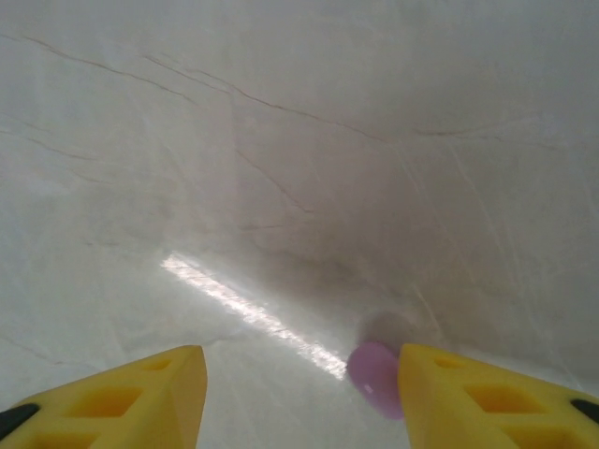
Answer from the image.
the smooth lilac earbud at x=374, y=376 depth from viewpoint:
0.105 meters
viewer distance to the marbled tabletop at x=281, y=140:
0.101 meters
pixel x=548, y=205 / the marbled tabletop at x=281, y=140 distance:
0.068 meters
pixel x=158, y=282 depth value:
0.125 meters
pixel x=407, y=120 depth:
0.091 meters
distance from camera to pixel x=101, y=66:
0.112 meters
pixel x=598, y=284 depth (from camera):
0.087 meters
